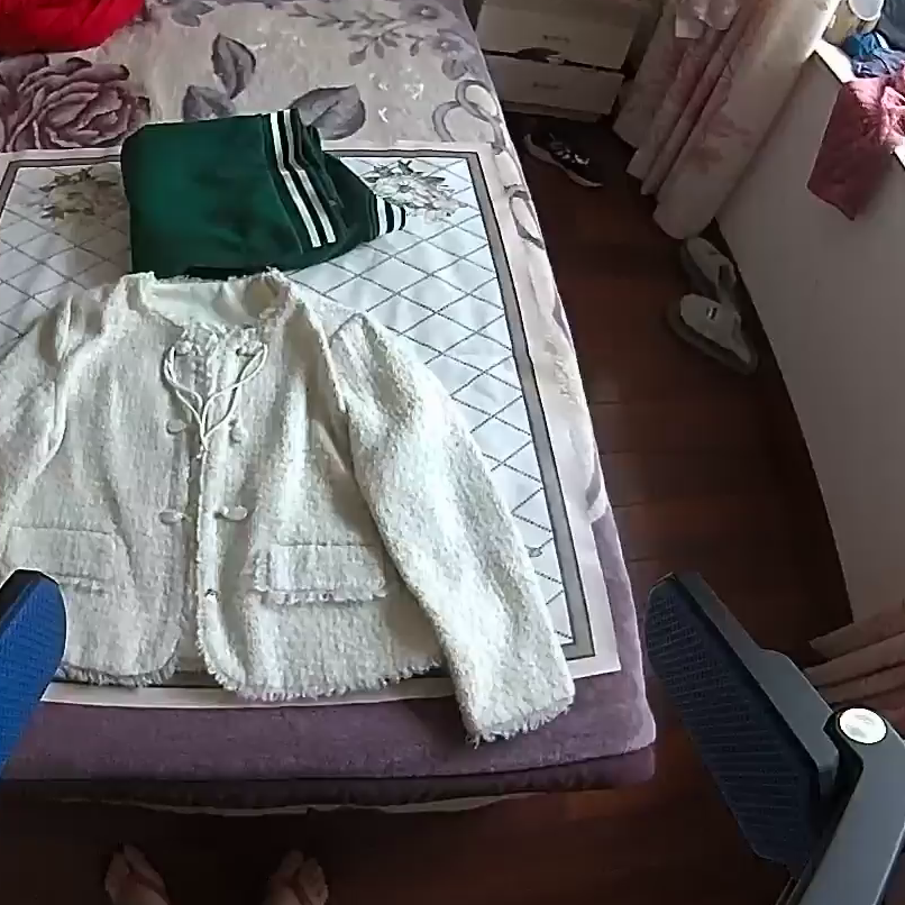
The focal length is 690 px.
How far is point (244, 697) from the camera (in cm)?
61.4
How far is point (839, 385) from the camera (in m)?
1.207
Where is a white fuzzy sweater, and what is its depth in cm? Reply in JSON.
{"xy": [238, 468], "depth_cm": 75.8}
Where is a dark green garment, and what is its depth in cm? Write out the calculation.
Location: (226, 194)
Edges: (129, 208), (363, 182)
Apparent size = sqrt((363 - 129)**2 + (208 - 182)**2) = 235 px
Physical size ~ 32.4 cm
Distance from the camera = focal length * physical size / apparent size = 690 * 32.4 / 235 = 95.1 cm
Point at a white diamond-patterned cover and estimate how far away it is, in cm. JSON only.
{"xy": [426, 281], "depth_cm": 92.7}
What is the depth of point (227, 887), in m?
0.834
